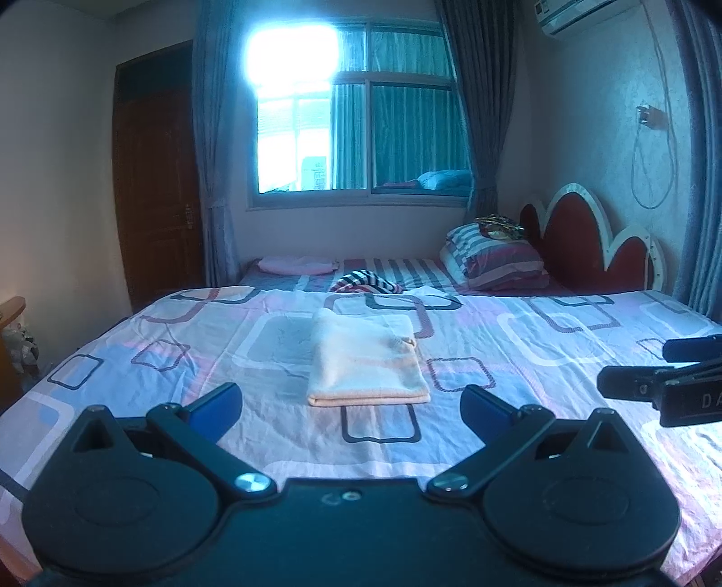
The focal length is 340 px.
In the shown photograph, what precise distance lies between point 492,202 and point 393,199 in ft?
2.338

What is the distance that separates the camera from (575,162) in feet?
5.015

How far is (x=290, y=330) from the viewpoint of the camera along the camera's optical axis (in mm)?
701

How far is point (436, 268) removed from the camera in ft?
6.799

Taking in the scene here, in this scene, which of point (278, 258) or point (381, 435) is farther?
point (278, 258)

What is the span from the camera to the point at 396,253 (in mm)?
2338

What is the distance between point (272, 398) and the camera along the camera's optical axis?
0.479 meters

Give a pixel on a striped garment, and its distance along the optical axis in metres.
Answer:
(366,282), 1.357 metres

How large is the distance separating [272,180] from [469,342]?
7.088ft

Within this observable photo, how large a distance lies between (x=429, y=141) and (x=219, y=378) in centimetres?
233.2

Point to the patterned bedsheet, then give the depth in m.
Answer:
[519, 361], 0.569 m

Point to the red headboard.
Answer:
(586, 246)

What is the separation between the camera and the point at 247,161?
2132 millimetres

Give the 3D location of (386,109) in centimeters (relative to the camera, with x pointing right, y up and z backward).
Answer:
(24.0, 145.2, -214.3)

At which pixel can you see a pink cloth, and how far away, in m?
[295, 266], 2.090 m

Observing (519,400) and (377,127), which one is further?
(377,127)

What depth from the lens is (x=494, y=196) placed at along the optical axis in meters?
2.139

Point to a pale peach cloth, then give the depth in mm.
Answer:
(366, 361), 543 mm

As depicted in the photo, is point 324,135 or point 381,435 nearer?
point 381,435

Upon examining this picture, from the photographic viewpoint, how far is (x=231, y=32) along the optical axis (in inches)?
63.47

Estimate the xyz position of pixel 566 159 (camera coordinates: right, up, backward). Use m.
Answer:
(1.315, 0.911, -1.615)

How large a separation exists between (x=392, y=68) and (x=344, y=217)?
1.181 metres
